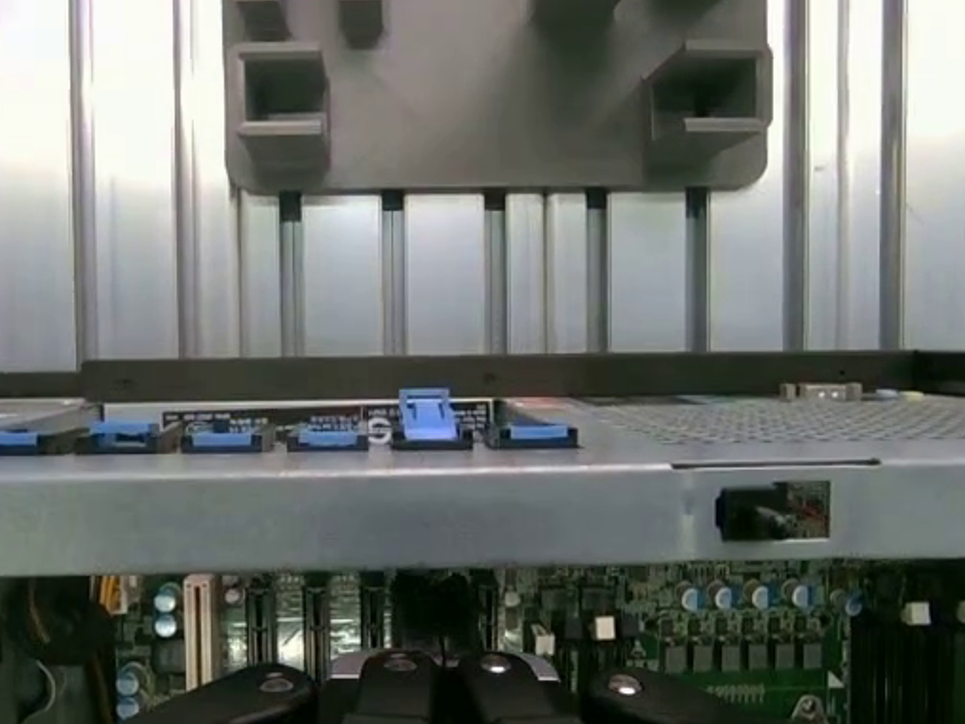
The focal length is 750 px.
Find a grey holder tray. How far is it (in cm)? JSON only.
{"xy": [418, 48], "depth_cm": 28.4}
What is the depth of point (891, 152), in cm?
29.5
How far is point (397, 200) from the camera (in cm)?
29.1
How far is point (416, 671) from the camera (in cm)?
10.8
